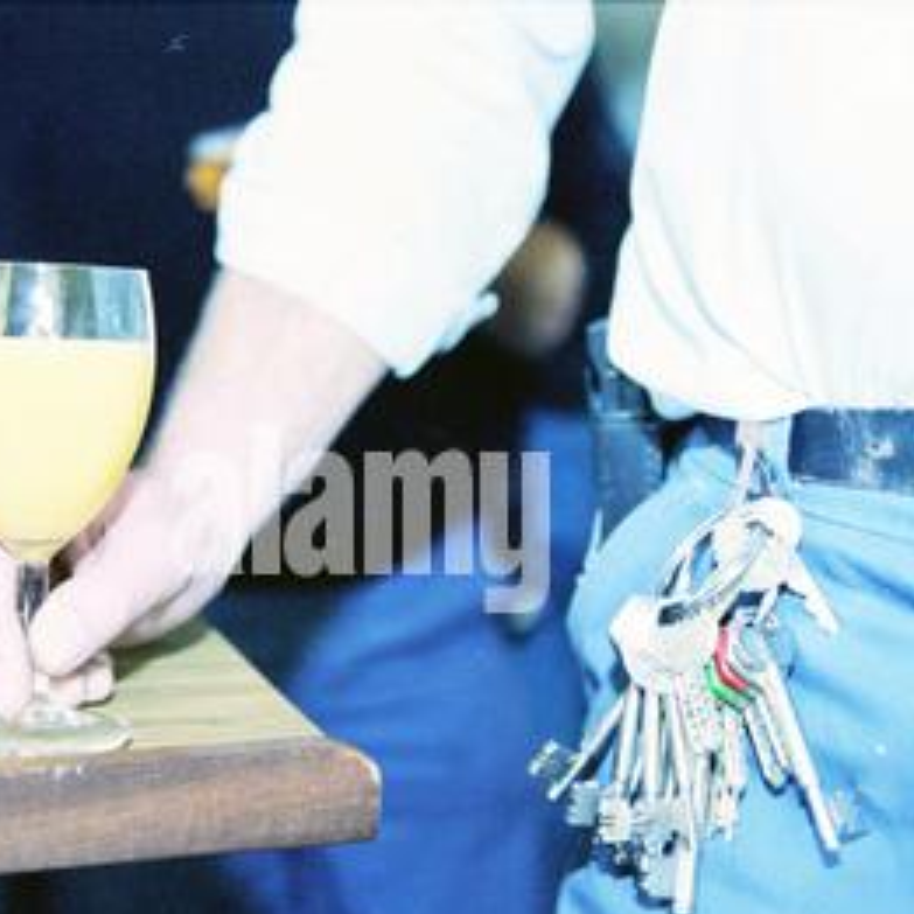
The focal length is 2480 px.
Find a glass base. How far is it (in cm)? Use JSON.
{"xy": [26, 733], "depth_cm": 71.4}
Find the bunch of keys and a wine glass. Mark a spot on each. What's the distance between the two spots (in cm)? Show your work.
Bunch of keys: pixel (698, 705), depth ≈ 79.8 cm
Wine glass: pixel (33, 442), depth ≈ 72.9 cm
Gap in the image plane ≈ 22.0 cm
Depth gap = 79.8 - 72.9 = 6.9 cm
Distance = sqrt(gap in the image plane^2 + depth gap^2) = sqrt(22.0^2 + 6.9^2) = 23.1 cm
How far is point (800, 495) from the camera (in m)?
0.797
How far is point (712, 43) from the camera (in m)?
0.810
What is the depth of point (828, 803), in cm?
78.7
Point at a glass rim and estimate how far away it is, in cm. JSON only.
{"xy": [36, 264], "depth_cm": 72.5}
